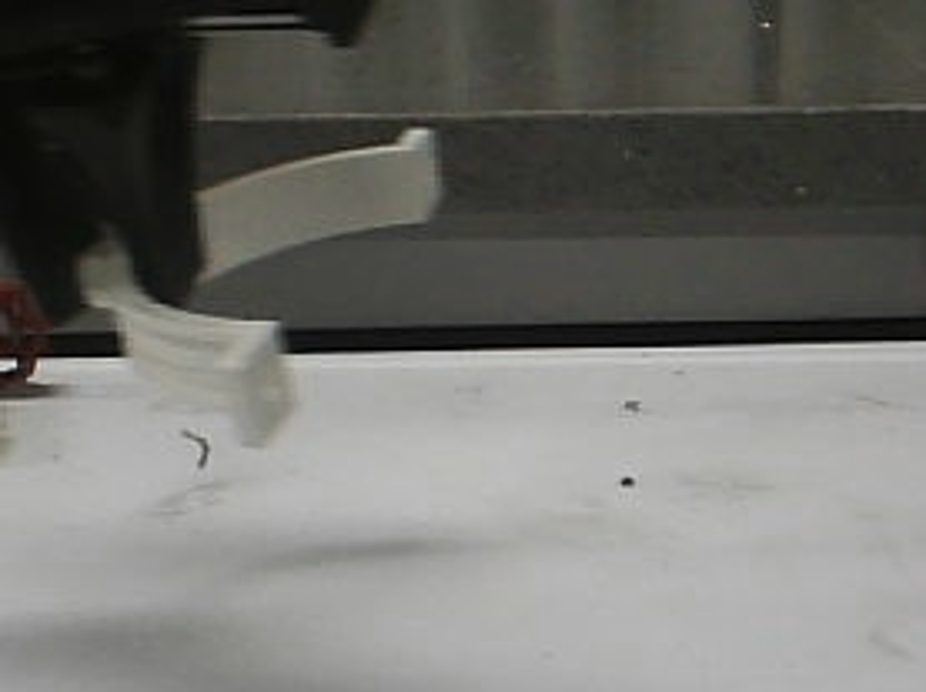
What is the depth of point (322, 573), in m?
0.500
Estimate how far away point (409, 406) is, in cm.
61.7
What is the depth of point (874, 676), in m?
0.438
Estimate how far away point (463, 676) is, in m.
0.443
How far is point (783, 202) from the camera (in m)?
0.625
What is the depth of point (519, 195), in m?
0.627
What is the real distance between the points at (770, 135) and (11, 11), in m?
0.342
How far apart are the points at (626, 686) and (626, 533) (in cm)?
9.0
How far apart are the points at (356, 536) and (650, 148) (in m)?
0.201
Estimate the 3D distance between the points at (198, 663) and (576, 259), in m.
0.272
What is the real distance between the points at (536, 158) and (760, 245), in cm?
9.8
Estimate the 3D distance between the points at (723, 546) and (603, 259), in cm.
18.6
